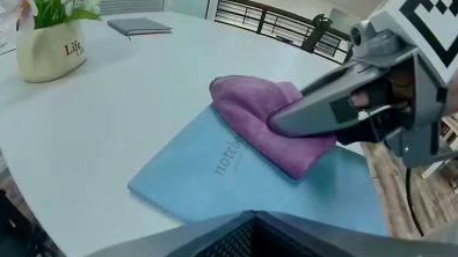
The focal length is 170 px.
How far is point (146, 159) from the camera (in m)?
0.134
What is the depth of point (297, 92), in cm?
17.3
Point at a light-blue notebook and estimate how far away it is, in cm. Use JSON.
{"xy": [205, 174], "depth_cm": 13.1}
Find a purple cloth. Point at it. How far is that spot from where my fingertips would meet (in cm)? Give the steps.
Where the fingertips would meet: pixel (265, 204), depth ~ 11.0 cm
Purple cloth: pixel (245, 102), depth ~ 17.0 cm
Forward = object depth - fingertip depth = 17.0 - 11.0 = 6.0 cm
Right of the fingertips ~ -1.6 cm
Down from the fingertips ~ -7.4 cm
Distance = sqrt(forward**2 + right**2 + down**2) = sqrt(6.0**2 + (-1.6)**2 + (-7.4)**2) = 9.7 cm
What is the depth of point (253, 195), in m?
0.127
